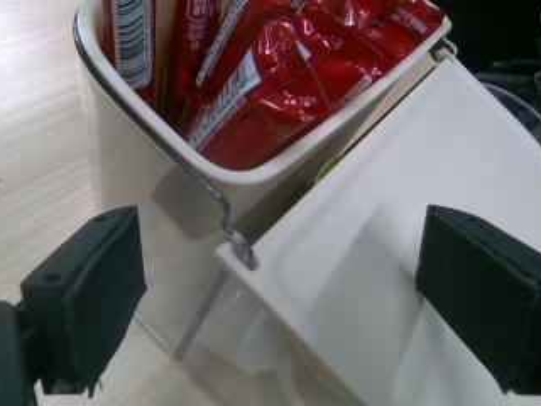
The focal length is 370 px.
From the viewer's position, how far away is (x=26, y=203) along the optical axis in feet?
0.63

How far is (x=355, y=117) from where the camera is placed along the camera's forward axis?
11.3 cm

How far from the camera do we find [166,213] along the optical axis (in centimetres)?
9.4

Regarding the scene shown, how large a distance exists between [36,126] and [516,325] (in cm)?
25.5

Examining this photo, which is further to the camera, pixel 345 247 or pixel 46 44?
pixel 46 44

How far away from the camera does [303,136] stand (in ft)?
0.30

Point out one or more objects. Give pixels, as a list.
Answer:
- wire bail [164,148]

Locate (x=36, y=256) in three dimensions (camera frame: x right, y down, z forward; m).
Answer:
(-0.120, 0.027, 0.179)

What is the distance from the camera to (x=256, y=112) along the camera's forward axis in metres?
0.09

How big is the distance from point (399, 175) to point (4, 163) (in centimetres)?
21.0

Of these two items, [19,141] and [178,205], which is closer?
[178,205]

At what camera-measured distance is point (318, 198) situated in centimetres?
10.5

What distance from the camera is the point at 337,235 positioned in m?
0.10

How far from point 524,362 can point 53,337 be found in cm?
8.3

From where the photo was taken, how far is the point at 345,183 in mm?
114

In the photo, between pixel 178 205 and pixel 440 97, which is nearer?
pixel 178 205

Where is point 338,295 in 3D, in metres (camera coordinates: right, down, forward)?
(0.017, 0.023, 0.094)

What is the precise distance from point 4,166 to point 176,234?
16.7 cm
